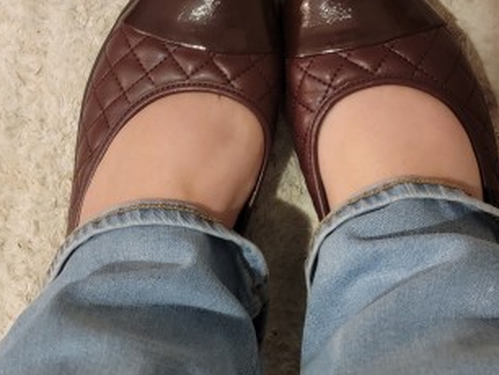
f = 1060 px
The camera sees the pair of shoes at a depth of 50cm.
